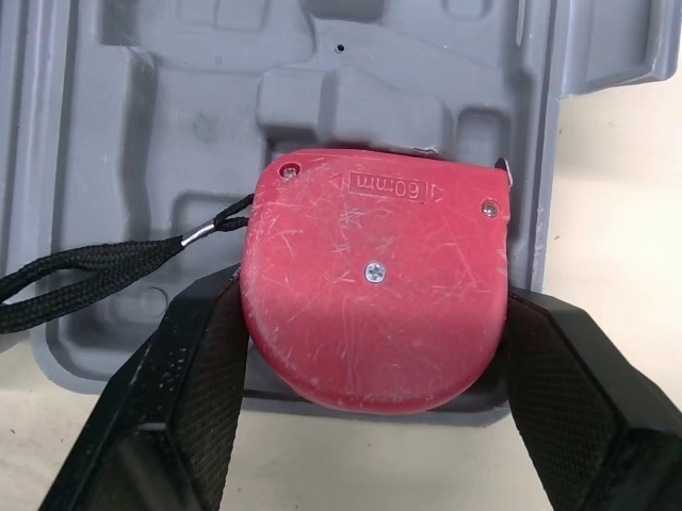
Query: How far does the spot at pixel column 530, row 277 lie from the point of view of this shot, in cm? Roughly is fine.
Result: Somewhere near 10 cm.
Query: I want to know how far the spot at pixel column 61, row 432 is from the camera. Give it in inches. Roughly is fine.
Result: About 5 in from the camera.
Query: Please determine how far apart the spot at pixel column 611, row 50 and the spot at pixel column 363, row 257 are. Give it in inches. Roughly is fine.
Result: Close to 3 in.
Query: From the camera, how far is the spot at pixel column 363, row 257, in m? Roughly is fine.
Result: The camera is 0.09 m from the spot at pixel column 363, row 257.
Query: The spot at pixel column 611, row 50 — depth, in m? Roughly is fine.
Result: Estimated at 0.09 m.
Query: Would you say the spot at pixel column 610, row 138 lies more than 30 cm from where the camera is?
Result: No.
